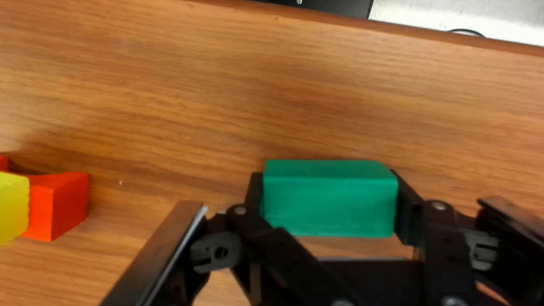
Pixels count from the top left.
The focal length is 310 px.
Query: From where the camera is, is the block seen at (329,205) the more distant one compared to point (139,98)? Yes or no?
Result: no
Query: Next: point (402,254) or point (476,238), which is closer to the camera? Tell me briefly.
Result: That would be point (476,238).
Query: Need depth of point (440,43) from the camera. I need it in cm. Roughly is fine. Tell me briefly.
Result: Maybe 16 centimetres.
Query: I wonder if point (360,290) is further away from the camera than point (13,26). Yes or no?
Result: no
Query: Has point (514,190) got more than 10 centimetres of space between it and the camera? Yes or no?
Result: yes
Query: Please compute the straight-line distance between point (139,98) and the block seen at (329,205). I need it in cm. Roughly is fine. Tell me briefly.
Result: 12 centimetres
